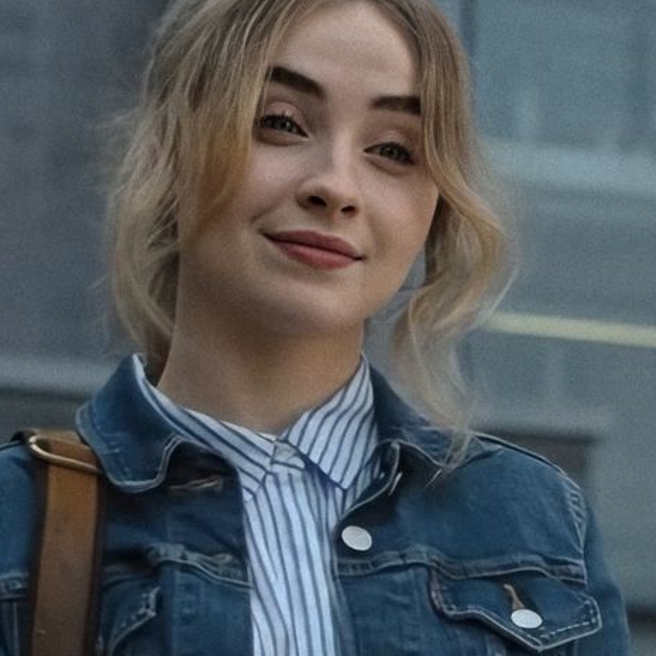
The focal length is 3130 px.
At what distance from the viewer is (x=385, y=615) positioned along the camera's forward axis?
2.90 metres

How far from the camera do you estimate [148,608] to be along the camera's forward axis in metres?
2.87

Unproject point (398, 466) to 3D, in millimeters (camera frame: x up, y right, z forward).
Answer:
(-134, 68, 3034)

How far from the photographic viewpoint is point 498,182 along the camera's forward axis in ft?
10.3

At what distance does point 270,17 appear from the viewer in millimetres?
3003

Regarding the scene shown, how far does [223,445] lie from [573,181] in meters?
9.37

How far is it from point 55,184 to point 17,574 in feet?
32.2

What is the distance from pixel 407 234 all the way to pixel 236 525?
328mm

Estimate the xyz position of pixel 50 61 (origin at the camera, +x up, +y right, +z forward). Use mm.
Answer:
(1077, -1122, 12661)

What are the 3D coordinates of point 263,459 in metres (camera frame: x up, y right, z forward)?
(-0.13, -0.06, 3.00)

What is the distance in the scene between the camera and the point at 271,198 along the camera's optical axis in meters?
2.96

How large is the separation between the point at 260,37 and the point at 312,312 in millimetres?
268

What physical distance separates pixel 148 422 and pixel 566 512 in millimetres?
422

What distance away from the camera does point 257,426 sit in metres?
3.04

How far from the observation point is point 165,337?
10.3 feet

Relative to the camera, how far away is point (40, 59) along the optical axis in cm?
1264

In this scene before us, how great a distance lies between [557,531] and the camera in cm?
305

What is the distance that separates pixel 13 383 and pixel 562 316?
233 centimetres
